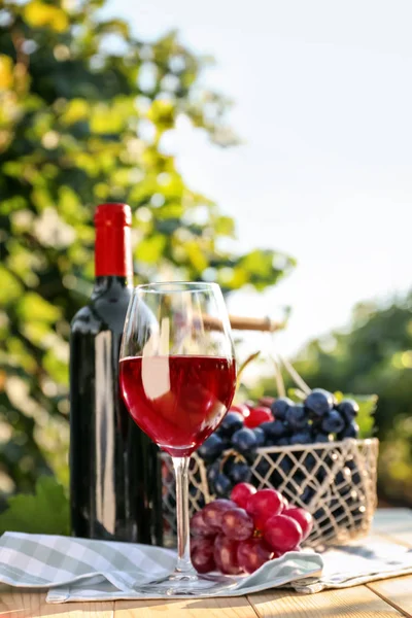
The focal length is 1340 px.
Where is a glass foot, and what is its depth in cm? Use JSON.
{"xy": [187, 585], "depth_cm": 102.3}
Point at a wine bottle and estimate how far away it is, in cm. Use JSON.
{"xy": [104, 411], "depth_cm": 113.2}
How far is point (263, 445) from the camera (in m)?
1.215
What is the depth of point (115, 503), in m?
1.122
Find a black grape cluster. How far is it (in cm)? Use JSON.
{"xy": [274, 434], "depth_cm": 121.5}
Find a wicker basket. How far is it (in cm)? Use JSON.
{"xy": [301, 485], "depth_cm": 118.7}
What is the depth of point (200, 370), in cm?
103.5
